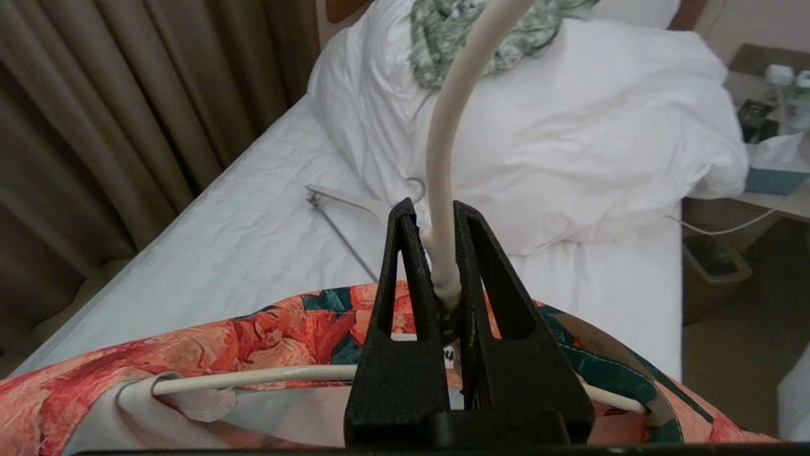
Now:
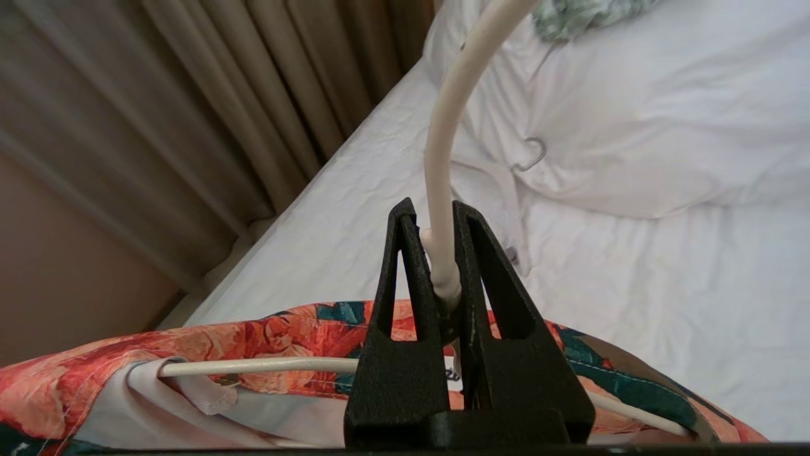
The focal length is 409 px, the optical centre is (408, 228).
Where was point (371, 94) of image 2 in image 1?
[255, 126]
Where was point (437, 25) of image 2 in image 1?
[321, 63]
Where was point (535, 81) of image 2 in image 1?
[414, 123]
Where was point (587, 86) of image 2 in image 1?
[461, 131]
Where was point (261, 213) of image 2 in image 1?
[118, 251]
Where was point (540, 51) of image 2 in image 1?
[419, 96]
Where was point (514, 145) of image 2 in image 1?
[396, 184]
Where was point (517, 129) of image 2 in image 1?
[399, 168]
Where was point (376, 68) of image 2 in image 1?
[260, 100]
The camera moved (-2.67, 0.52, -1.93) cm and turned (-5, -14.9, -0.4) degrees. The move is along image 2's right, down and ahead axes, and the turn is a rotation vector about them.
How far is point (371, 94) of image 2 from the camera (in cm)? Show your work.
Match in image 1: (255, 126)
Lens distortion: small
Without the rotation = (255, 126) rotated by (5, 14.9, 0.4) degrees = (366, 94)
Shift in x = 366 − 371 = -5 px, too small to triangulate
Depth ≈ 195.8 cm
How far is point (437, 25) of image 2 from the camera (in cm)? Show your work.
Match in image 1: (321, 63)
Lens distortion: small
Without the rotation = (321, 63) rotated by (5, 14.9, 0.4) degrees = (429, 23)
Shift in x = 429 − 437 = -8 px, too small to triangulate
Depth ≈ 119.8 cm
